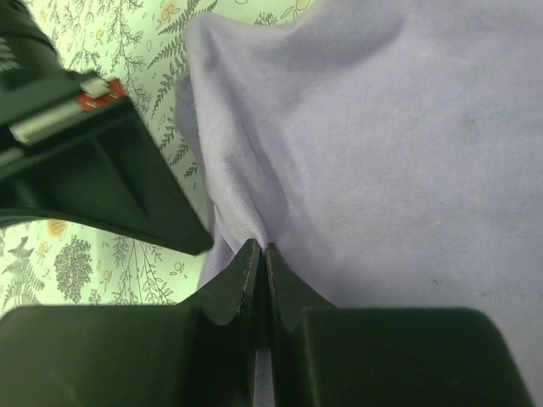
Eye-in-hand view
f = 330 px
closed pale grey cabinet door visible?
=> no
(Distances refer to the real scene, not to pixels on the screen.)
Tell me the distance between the spot at (273, 38) and the spot at (422, 85).
=> 0.076 metres
Is the spot at (181, 338) further away from the camera than the shirt @ (382, 144)?
=> no
What distance is the spot at (207, 120) from the camera at?
=> 0.167 metres
